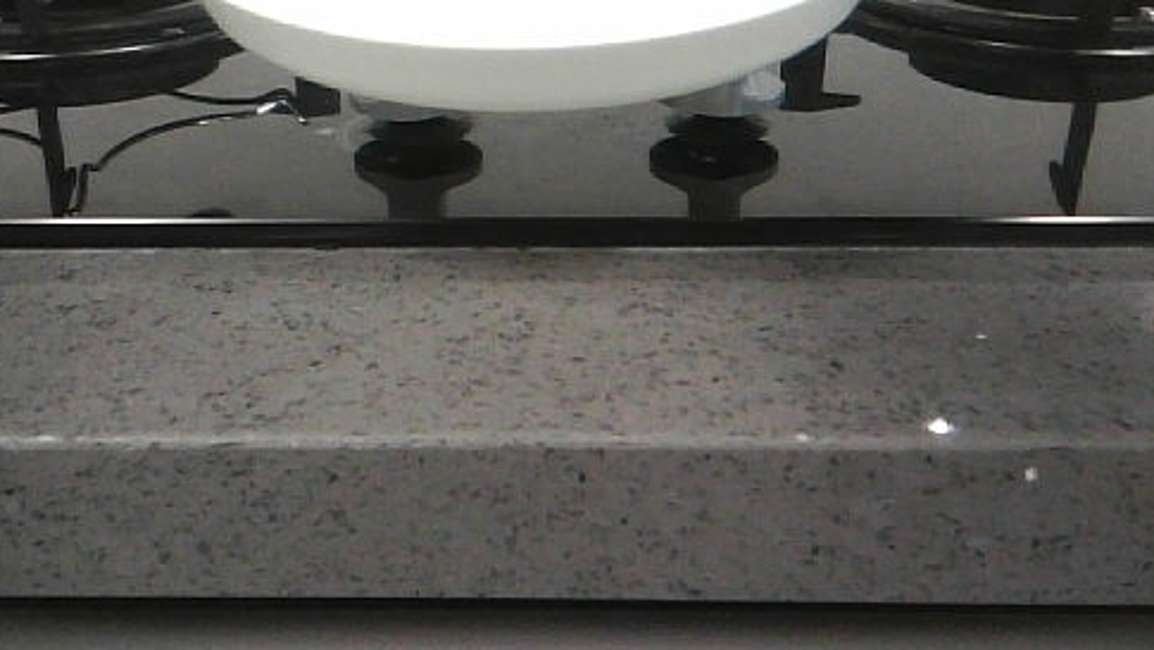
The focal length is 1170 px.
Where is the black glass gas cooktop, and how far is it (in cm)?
(907, 170), 48.6 cm
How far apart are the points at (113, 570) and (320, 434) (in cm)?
5.6
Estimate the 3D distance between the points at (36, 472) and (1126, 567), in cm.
22.2
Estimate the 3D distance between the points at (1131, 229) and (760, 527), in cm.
14.5
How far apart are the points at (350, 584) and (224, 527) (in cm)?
2.9
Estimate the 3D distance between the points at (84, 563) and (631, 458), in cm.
11.6
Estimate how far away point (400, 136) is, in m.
0.361
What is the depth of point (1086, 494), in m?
0.233
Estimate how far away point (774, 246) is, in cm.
30.7
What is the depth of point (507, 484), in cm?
23.4
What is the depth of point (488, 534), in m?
0.239
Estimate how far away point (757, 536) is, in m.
0.239
